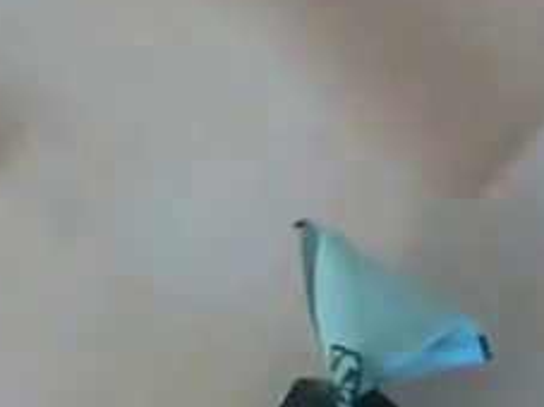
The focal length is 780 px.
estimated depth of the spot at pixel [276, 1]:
12 centimeters
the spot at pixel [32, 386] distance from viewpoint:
11 centimeters
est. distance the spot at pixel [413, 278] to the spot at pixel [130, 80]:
5 centimeters
